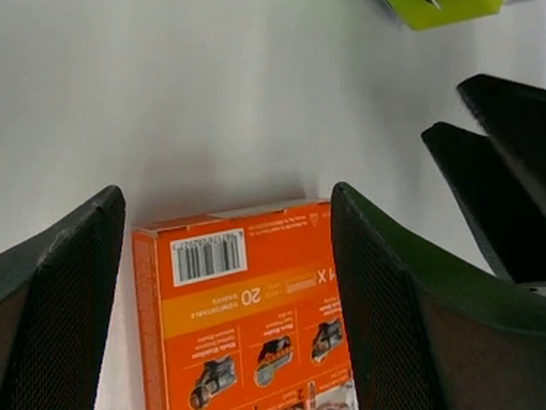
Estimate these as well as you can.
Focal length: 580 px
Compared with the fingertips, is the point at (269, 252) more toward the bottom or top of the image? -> bottom
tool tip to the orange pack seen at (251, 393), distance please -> approx. 5.3 inches
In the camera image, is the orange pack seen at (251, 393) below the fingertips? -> yes
